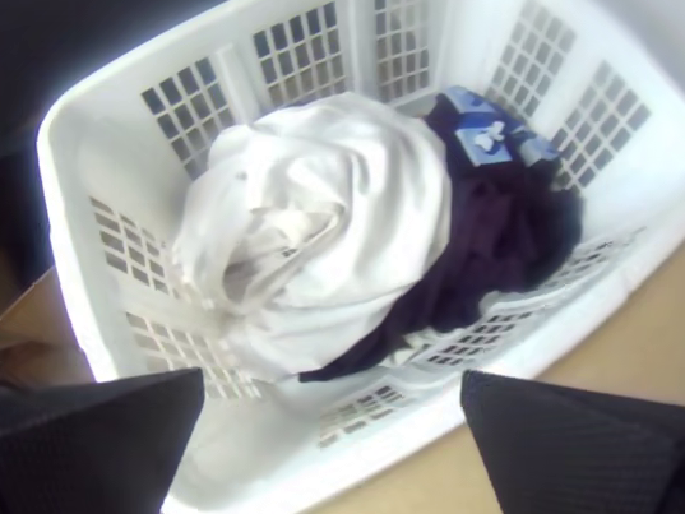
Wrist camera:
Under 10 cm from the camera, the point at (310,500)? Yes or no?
No
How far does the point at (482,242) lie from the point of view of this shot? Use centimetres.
About 45.1 cm
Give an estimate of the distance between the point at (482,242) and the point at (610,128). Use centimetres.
About 20.9 cm
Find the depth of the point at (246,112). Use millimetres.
About 476 mm
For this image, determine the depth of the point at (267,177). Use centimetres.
About 37.9 cm
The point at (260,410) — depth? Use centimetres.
About 42.2 cm
